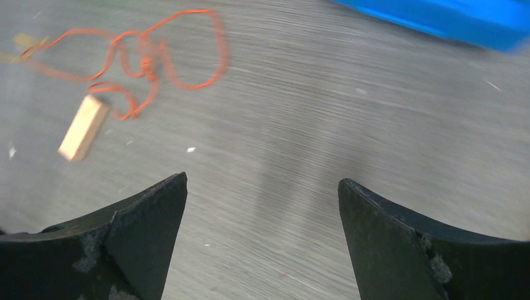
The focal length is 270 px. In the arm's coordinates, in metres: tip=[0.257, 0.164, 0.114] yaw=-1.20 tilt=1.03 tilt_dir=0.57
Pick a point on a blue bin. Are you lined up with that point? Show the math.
Blue bin: pixel (486, 23)
Going straight down, the gripper lands at: (297, 181)
Gap right in the image ~ 0.129 m
Gap up in the image ~ 0.096 m
Image right, in the arm's axes = (cos(yaw), sin(yaw)) = (cos(-1.20), sin(-1.20)) = (0.362, -0.932)
Image up, in the arm's axes = (-sin(yaw), cos(yaw)) = (0.932, 0.362)
Move = gap right * image right + gap up * image up = 0.129 * (0.362, -0.932) + 0.096 * (0.932, 0.362) = (0.136, -0.085) m
Goal = tip + move = (0.257, 0.164) + (0.136, -0.085) = (0.393, 0.079) m
Length of the move = sqrt(0.136**2 + (-0.085)**2) = 0.160 m
Lined up (within 0.02 m)? 0.160 >= 0.02, so no
